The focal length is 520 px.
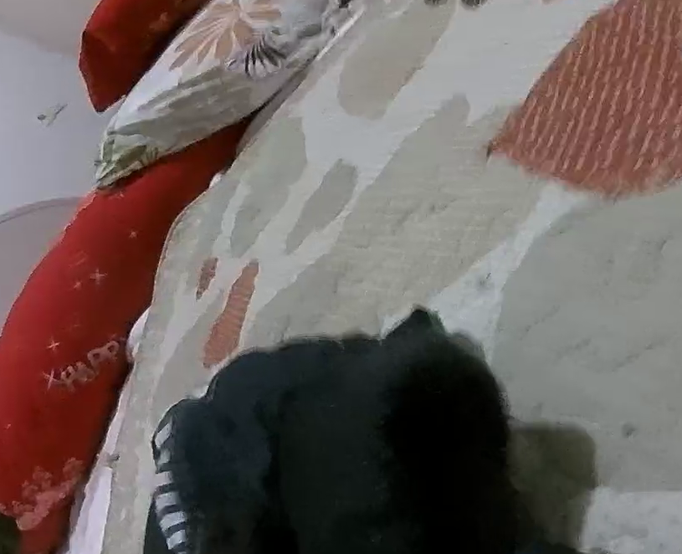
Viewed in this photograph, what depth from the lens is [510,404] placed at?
4.84 inches

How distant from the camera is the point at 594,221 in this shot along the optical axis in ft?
0.412

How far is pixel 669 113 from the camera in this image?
0.117 m

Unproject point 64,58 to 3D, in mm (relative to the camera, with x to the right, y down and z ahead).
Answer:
(-1336, -1102, 2075)

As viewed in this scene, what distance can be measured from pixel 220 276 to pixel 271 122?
24.8 cm

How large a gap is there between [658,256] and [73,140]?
227.5 cm

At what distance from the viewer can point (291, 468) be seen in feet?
0.341

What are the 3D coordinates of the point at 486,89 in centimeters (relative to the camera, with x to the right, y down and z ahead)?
(6.0, -8.3, 20.5)

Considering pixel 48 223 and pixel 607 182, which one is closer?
pixel 607 182

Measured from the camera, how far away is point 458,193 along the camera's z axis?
0.610ft

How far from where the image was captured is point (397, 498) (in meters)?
0.092

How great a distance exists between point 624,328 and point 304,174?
29.0 cm

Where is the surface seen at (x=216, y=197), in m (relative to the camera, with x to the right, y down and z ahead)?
(-0.156, -0.102, 0.629)

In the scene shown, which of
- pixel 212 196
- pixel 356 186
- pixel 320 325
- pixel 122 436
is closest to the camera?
pixel 320 325

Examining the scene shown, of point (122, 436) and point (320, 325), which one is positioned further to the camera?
point (122, 436)

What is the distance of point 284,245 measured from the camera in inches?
12.96

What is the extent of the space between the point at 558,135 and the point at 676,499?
117 millimetres

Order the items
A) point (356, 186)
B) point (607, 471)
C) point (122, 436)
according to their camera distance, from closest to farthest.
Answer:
1. point (607, 471)
2. point (356, 186)
3. point (122, 436)

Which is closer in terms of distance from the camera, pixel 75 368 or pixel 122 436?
pixel 122 436

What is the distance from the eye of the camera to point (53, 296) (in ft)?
2.340

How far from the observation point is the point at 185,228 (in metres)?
0.673

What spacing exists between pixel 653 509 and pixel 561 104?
0.132 meters

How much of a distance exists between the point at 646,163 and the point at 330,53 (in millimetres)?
451
